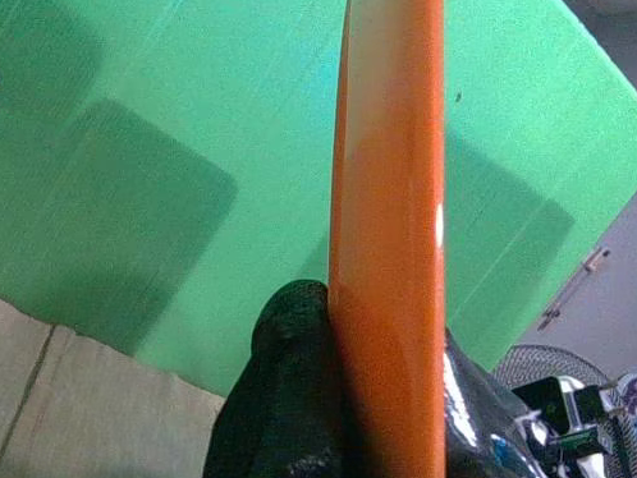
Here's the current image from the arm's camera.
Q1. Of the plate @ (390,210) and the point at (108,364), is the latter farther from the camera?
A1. Yes.

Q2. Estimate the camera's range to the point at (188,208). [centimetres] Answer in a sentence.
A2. I'd say 43.3 cm.

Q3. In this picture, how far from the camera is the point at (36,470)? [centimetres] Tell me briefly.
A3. Approximately 29.2 cm.

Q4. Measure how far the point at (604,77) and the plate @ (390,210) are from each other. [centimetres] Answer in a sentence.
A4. It's about 55.6 cm.

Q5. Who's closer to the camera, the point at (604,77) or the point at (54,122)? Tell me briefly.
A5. The point at (54,122), it seems.

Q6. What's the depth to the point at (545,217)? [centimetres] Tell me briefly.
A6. Somewhere near 55.4 cm.

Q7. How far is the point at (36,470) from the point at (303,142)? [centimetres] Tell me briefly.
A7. Approximately 30.6 cm.

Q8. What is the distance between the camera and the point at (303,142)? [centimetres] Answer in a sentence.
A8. The camera is 44.8 cm from the point at (303,142).

